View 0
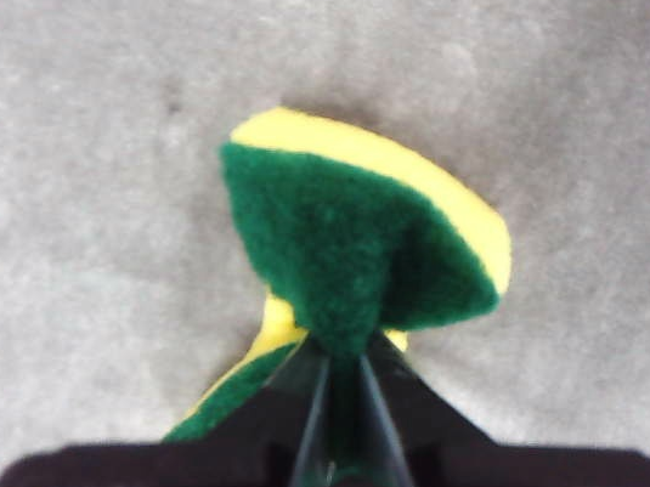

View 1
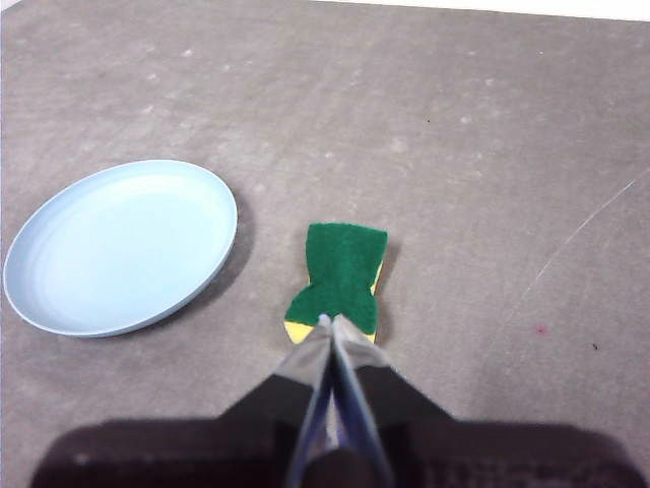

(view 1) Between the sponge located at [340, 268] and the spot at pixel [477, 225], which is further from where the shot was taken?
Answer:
The spot at pixel [477, 225]
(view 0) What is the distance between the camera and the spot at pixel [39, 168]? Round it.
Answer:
6 in
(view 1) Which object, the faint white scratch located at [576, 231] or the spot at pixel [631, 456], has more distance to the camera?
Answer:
The faint white scratch located at [576, 231]
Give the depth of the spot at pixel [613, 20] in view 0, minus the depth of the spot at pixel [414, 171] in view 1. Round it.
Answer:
-14 in
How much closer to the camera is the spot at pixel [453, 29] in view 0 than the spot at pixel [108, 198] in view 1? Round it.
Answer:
13 in
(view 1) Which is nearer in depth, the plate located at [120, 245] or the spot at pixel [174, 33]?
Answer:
The plate located at [120, 245]
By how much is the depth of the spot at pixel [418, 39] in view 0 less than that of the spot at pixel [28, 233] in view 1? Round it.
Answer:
12 in
